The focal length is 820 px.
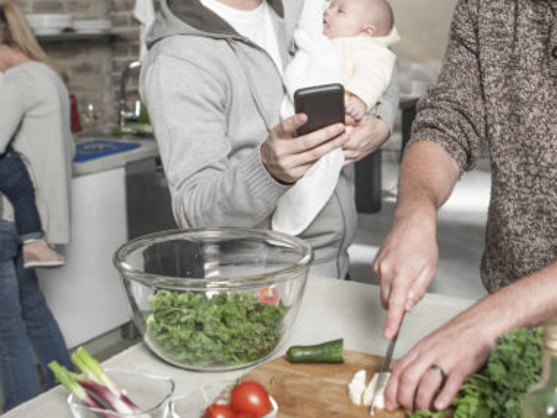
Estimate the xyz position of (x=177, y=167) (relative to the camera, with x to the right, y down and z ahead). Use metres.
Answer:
(-0.22, -0.09, 1.78)

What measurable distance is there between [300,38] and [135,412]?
0.99m

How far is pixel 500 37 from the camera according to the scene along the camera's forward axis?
1638 mm

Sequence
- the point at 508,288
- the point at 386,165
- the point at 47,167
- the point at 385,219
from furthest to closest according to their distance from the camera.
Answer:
the point at 386,165, the point at 385,219, the point at 47,167, the point at 508,288

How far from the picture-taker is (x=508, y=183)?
1633 millimetres

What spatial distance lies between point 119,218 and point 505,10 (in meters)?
2.59

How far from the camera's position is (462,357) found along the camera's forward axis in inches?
44.4

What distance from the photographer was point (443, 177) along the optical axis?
1.62m

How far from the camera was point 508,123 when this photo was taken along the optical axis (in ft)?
5.35

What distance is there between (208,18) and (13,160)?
1.42 m

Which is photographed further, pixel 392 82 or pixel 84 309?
pixel 84 309

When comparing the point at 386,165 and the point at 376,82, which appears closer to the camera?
the point at 376,82

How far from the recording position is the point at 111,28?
458cm

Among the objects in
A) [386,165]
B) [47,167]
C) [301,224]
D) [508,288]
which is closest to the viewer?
[508,288]

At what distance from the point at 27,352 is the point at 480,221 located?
3.73m

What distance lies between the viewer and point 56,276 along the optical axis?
144 inches

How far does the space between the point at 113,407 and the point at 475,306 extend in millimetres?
541

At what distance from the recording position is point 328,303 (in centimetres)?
163

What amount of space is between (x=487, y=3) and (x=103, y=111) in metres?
3.49

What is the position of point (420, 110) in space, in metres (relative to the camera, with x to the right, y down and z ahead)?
(0.31, -0.22, 1.77)

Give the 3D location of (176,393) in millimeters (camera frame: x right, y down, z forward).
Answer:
(-155, 282, 1280)

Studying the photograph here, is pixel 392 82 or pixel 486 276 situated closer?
pixel 486 276

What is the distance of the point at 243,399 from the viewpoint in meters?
1.11
